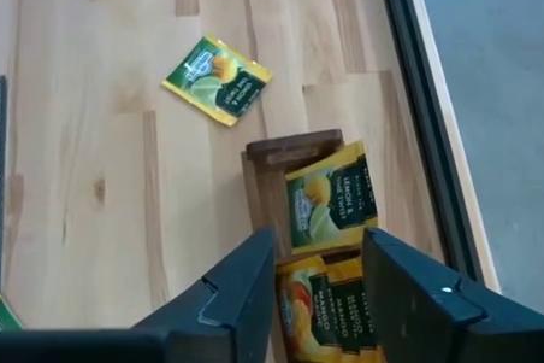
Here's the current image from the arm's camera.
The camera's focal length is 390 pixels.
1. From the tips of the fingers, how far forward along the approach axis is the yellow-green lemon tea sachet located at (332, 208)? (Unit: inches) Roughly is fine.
~6 in
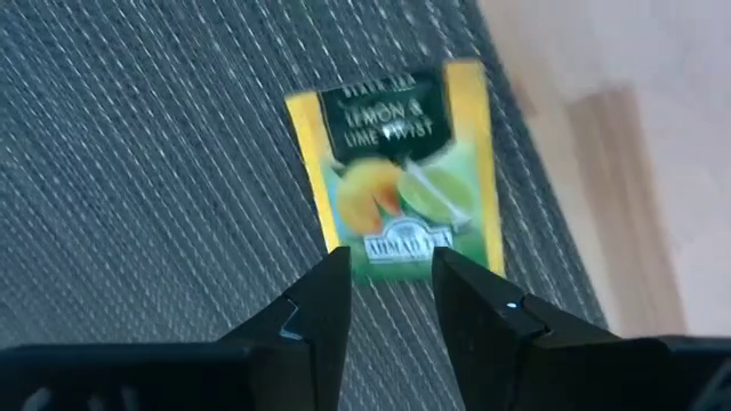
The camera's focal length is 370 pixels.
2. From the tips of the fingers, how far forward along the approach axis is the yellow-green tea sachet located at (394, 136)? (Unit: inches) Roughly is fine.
~1 in
